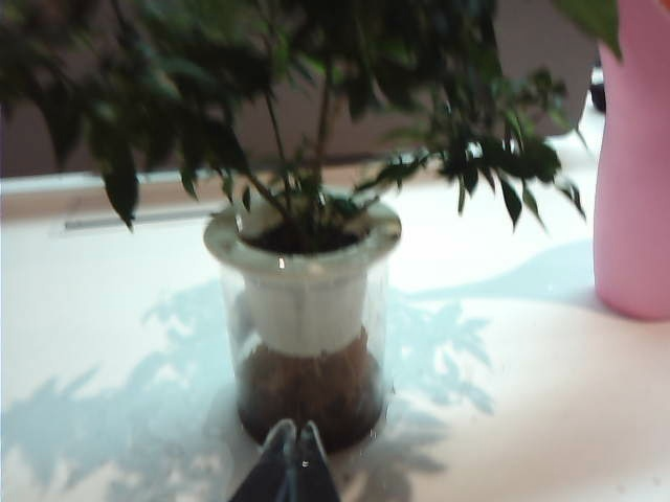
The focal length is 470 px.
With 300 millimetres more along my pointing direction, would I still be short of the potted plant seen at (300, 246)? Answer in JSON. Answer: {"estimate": false}
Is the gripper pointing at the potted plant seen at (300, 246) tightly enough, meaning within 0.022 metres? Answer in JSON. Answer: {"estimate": false}
